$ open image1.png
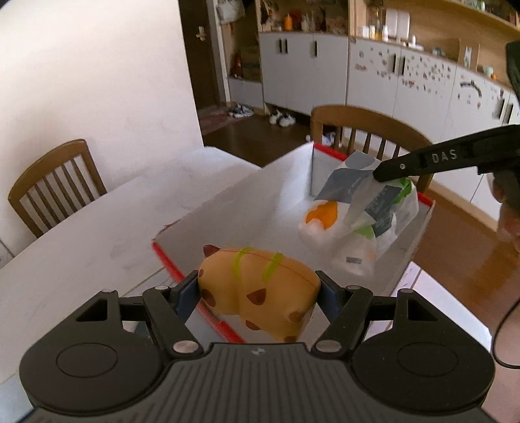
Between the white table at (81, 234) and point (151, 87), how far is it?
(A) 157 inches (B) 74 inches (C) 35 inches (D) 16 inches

C

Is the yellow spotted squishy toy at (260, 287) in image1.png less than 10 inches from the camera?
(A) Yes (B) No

A

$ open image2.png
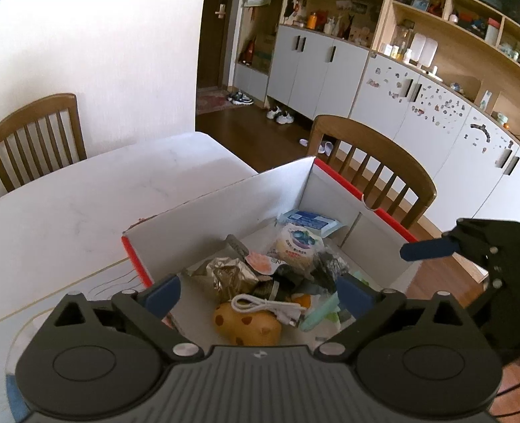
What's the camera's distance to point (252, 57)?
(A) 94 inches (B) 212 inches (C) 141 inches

A

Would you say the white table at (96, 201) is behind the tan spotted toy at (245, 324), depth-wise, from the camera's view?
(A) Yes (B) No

A

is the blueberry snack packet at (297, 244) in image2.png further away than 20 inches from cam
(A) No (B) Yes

A

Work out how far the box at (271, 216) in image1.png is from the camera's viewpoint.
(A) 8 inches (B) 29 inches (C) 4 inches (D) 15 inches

D

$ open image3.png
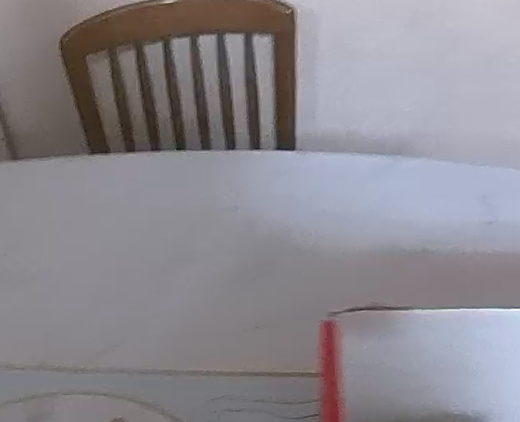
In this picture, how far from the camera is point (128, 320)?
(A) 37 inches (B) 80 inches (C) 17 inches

C

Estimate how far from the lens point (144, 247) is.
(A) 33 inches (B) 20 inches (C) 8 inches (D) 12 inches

B

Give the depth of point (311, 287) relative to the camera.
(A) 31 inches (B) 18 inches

B

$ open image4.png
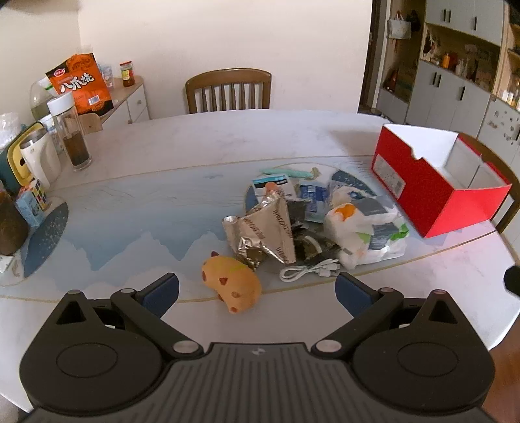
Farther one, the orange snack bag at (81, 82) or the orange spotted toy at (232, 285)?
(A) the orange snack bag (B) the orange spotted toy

A

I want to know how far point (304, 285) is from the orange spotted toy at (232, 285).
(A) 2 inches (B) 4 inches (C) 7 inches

B

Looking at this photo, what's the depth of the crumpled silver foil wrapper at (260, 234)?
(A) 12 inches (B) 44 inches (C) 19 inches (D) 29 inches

A

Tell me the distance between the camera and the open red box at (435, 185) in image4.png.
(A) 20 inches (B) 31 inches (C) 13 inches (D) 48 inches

C

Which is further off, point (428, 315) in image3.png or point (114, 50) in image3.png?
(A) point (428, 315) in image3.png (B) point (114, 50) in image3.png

B

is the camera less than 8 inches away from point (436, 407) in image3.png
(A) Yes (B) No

B

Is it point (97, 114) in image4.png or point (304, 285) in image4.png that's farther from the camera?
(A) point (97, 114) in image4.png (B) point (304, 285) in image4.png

A

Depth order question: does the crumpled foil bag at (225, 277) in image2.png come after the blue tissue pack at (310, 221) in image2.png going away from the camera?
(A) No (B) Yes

A

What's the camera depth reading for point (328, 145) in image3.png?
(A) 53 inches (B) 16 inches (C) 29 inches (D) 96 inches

A

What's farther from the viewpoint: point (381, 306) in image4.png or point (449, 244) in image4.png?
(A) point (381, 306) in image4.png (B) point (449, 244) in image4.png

B

